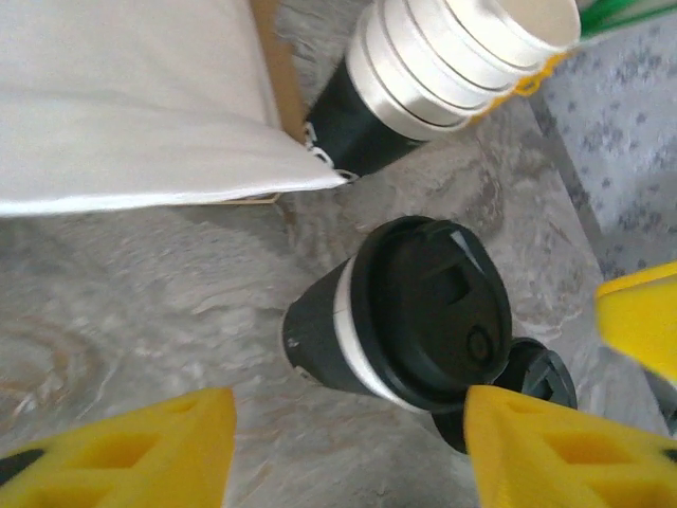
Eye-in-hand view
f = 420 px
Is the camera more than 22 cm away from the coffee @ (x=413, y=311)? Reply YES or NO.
NO

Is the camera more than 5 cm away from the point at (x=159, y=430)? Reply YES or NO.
YES

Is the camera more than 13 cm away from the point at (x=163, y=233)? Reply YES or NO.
YES

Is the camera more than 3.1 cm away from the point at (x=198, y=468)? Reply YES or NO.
YES

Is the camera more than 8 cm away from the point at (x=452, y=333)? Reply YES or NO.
YES

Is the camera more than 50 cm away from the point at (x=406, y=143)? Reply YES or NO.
NO

